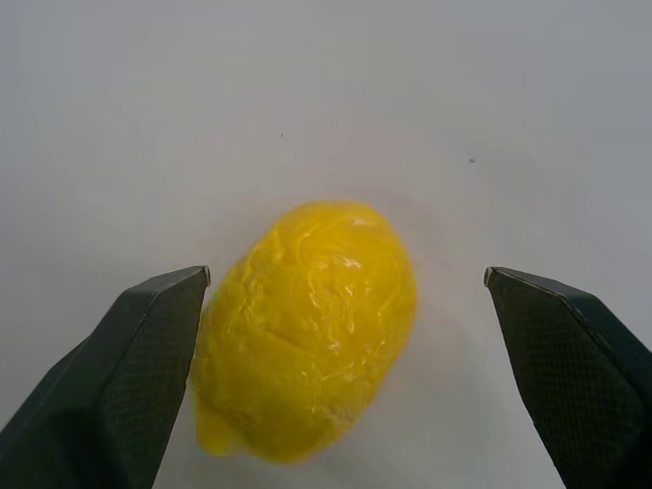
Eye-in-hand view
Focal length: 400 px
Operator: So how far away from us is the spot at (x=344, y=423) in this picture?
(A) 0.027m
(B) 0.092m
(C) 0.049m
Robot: (B) 0.092m
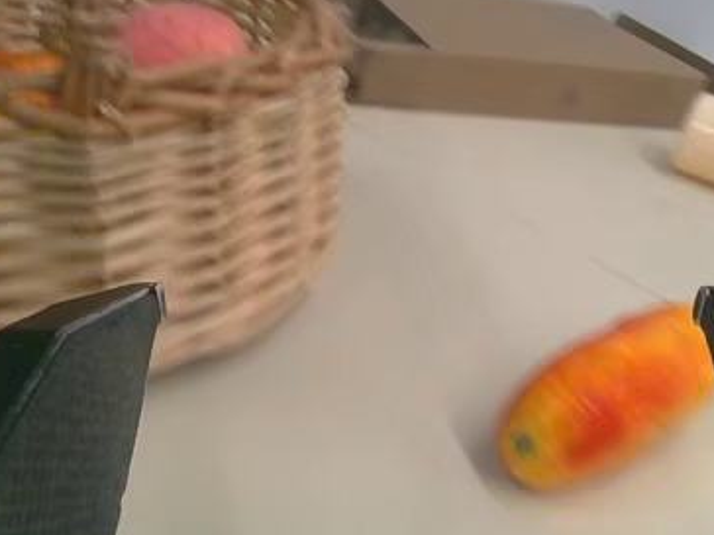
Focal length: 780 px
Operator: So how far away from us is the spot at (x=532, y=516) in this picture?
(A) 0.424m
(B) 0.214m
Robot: (B) 0.214m
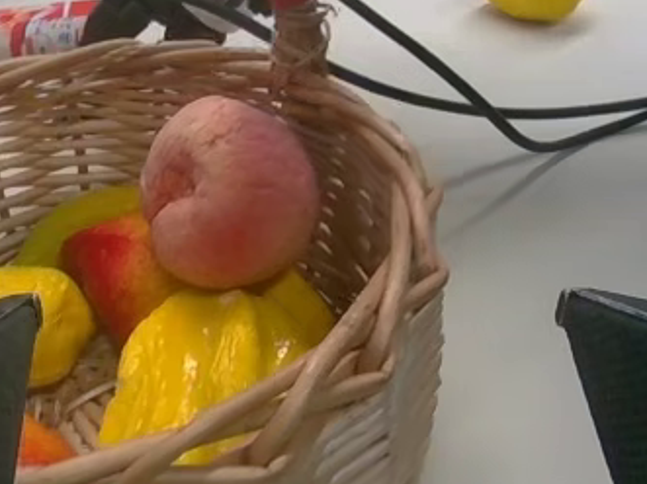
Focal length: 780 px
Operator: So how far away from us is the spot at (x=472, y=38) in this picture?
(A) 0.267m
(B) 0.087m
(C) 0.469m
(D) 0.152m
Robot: (C) 0.469m
